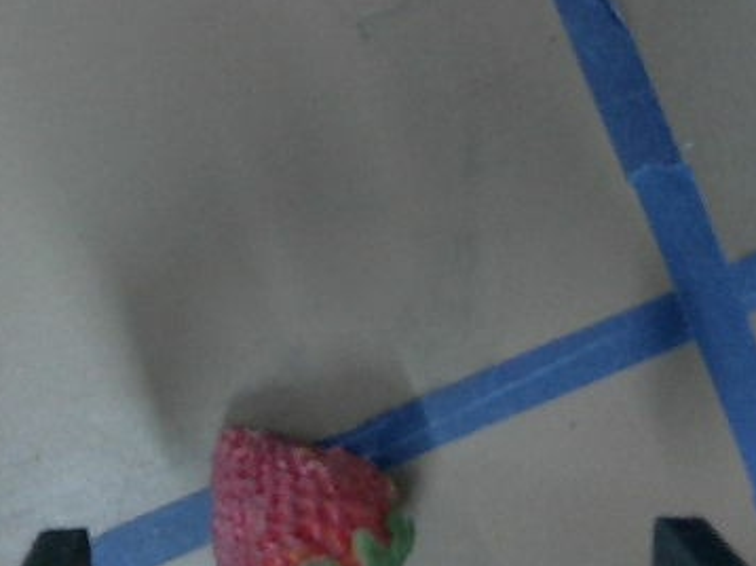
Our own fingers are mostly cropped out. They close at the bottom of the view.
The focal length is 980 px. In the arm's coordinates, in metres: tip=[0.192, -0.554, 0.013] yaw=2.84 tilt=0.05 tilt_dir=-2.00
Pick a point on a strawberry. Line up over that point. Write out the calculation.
Strawberry: pixel (315, 537)
Where the gripper would land: (366, 550)
Error right in the image ≈ -0.008 m
Error up in the image ≈ 0.007 m
Image right, in the arm's axes = (cos(yaw), sin(yaw)) = (cos(2.84), sin(2.84)) = (-0.955, 0.297)
Image up, in the arm's axes = (-sin(yaw), cos(yaw)) = (-0.297, -0.955)
Move = error right · image right + error up · image up = -0.008 · (-0.955, 0.297) + 0.007 · (-0.297, -0.955) = (0.006, -0.009) m
Goal = tip + move = (0.192, -0.554) + (0.006, -0.009) = (0.198, -0.563) m
Length of the move = √(0.006² + (-0.009)²) = 0.011 m
Lined up already (within 0.02 m)? 0.011 < 0.02, so yes
